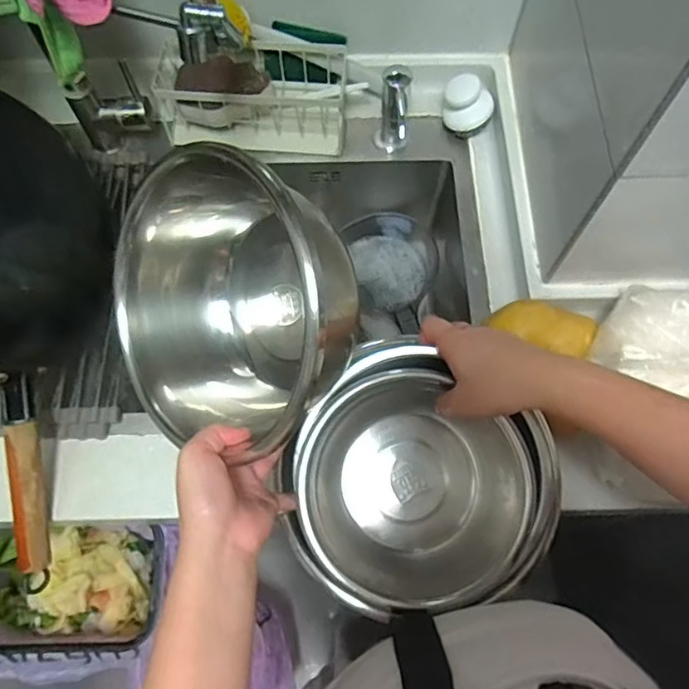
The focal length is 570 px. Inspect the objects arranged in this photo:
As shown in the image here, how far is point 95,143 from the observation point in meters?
0.739

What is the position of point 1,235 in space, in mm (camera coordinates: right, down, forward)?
(-302, -96, 498)

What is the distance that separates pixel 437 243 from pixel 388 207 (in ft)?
0.346

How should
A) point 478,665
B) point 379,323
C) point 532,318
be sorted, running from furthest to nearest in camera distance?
point 379,323
point 532,318
point 478,665

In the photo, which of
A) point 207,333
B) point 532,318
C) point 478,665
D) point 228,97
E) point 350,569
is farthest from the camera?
point 228,97

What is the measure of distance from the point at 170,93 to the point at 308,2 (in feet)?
0.813

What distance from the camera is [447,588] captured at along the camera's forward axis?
46.4 cm

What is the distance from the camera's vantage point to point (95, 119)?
2.290ft

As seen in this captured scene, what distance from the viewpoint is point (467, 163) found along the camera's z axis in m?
0.753

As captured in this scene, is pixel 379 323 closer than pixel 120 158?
No

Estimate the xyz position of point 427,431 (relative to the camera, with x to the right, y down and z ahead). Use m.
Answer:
(0.080, 0.084, 0.549)

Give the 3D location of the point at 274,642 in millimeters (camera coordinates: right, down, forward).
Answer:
(-133, 563, 1069)

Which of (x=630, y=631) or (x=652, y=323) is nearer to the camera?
(x=652, y=323)

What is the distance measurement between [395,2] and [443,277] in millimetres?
382

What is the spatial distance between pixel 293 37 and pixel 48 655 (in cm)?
78.6

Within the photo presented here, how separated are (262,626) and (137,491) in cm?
59.9

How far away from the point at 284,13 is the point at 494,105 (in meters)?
0.317

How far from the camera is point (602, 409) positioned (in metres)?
0.374

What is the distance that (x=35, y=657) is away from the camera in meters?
0.632

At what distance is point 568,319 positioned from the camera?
60.3cm

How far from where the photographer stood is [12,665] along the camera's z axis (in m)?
0.638

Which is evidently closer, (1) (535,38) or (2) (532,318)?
(2) (532,318)

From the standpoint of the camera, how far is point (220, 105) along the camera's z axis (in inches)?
26.98
